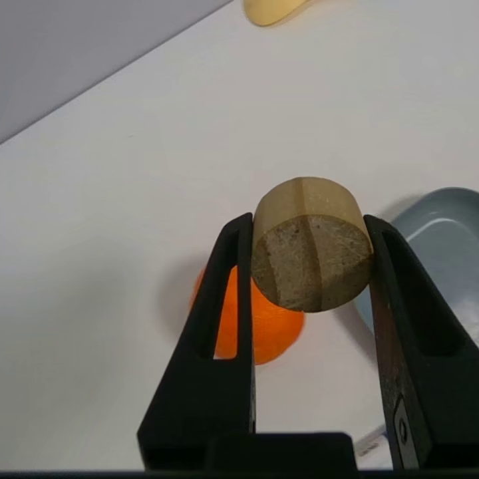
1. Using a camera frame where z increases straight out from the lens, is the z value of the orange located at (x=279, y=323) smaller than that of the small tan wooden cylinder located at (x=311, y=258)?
No.
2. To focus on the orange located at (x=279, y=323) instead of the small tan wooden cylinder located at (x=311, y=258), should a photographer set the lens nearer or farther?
Farther.
